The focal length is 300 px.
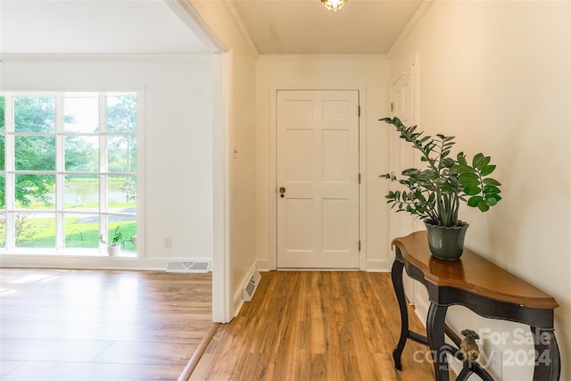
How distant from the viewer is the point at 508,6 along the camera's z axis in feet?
4.19

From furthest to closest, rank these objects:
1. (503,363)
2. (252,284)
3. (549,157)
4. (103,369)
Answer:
(252,284) > (103,369) > (503,363) > (549,157)

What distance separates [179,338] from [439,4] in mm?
2882

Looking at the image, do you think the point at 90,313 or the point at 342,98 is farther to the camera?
the point at 342,98

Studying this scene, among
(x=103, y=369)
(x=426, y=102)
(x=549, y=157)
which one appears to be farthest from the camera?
(x=426, y=102)

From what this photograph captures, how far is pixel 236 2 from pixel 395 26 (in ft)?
4.59

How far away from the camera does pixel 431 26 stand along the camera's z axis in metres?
2.13

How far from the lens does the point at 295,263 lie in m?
3.41

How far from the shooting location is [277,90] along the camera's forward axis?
10.9ft

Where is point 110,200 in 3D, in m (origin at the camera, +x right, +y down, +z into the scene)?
(-2.12, 0.12, 3.59)

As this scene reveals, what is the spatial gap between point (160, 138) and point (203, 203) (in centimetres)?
90

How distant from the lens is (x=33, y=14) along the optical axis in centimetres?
249

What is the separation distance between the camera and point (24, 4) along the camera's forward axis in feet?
7.63

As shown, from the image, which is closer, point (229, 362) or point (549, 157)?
point (549, 157)

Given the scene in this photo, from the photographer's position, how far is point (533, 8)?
1126mm

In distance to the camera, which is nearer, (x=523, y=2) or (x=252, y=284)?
(x=523, y=2)

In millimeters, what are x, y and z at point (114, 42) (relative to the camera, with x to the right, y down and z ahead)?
(-1759, -1525, 3055)

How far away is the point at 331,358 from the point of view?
1825 mm

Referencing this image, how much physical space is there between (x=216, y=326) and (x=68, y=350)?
0.94 metres

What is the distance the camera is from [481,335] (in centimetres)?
149

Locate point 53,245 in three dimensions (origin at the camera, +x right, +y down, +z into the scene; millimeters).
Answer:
(-2845, 680, 3646)

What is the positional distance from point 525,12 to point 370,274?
8.78 ft

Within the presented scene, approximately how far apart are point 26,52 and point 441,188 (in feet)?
14.5
